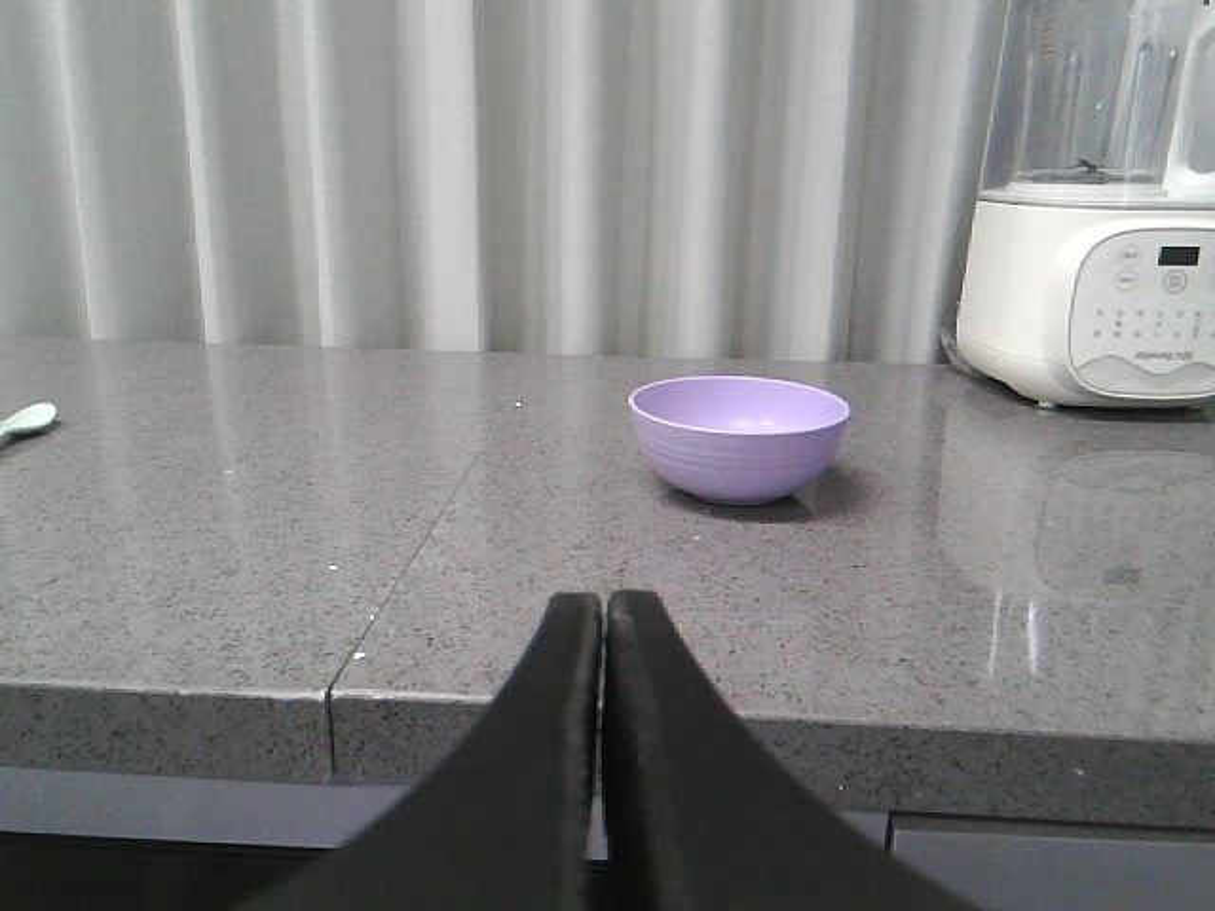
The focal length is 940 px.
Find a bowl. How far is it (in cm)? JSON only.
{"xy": [739, 435], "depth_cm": 51.9}
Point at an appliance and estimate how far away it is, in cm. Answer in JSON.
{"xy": [1103, 228], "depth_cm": 72.2}
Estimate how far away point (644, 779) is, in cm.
7.8
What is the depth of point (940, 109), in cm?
91.4
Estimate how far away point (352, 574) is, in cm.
47.9
